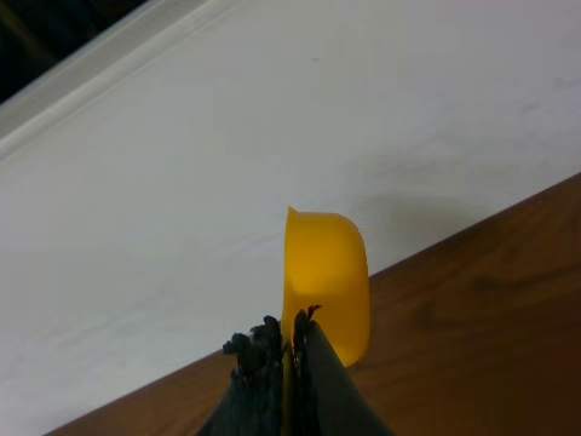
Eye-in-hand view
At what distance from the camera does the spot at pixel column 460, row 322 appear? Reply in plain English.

The scene depth at the spot at pixel column 460, row 322 is 42.9 centimeters.

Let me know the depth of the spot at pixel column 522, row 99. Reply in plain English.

The z-distance from the camera to the spot at pixel column 522, row 99 is 41.0 centimeters.

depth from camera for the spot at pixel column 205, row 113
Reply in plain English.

The spot at pixel column 205, row 113 has a depth from the camera of 33.7 centimeters.

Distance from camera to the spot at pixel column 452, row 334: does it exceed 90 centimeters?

no

